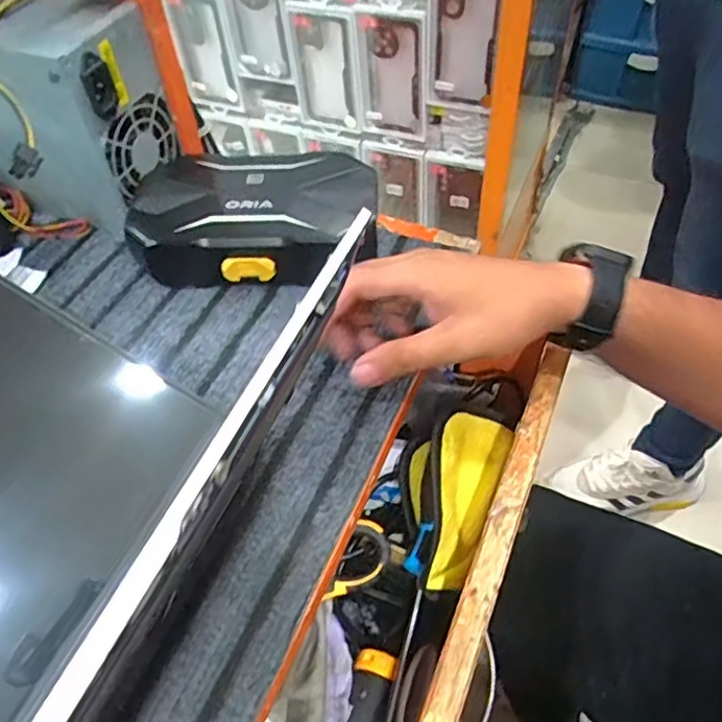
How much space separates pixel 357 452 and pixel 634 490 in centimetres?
87.3

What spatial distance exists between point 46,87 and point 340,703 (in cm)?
45.1

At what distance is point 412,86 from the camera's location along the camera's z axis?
0.92 metres

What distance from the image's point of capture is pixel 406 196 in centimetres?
108.4

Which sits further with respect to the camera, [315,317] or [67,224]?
[67,224]

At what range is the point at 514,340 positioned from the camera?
361 mm

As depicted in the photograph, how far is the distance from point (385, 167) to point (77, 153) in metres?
0.68

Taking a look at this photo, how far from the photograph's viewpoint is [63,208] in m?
0.53

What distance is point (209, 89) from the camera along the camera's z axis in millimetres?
1071

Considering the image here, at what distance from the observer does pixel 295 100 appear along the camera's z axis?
3.366ft

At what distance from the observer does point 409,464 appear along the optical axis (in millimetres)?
473

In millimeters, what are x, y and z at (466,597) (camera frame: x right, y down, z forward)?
(56, 125, 329)

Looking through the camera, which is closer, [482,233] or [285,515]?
[285,515]

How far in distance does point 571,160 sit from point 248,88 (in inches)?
42.96

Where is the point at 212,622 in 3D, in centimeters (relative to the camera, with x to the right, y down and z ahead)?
(-7.7, 13.6, 32.3)

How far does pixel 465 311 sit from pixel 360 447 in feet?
0.35

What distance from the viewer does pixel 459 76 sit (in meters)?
0.88

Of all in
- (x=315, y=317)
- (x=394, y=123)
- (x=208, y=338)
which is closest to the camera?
(x=315, y=317)

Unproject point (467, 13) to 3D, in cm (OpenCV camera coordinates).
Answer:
(13.9, -45.3, 81.0)

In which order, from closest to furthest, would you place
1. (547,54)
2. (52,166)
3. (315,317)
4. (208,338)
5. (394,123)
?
(315,317) < (208,338) < (52,166) < (394,123) < (547,54)

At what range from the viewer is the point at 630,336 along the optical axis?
367 mm

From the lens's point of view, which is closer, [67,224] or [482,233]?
[67,224]

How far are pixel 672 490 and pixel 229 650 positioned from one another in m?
1.01
